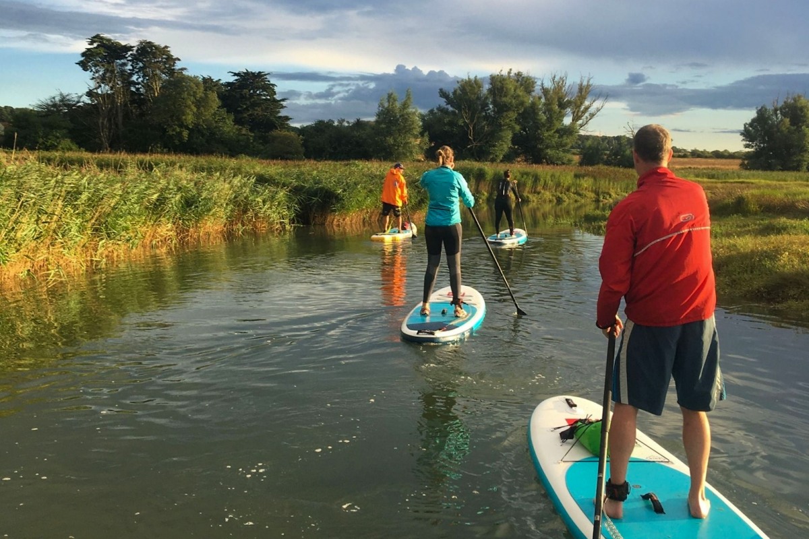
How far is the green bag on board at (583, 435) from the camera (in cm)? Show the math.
Edges: (560, 436), (600, 436)
Physical size ≈ 29.1 cm
Apparent size = 600 − 560 = 40 px
Focal length ≈ 610 px
Distance = focal length × physical size ÷ apparent size = 610 × 29.1 ÷ 40 = 443.8 cm
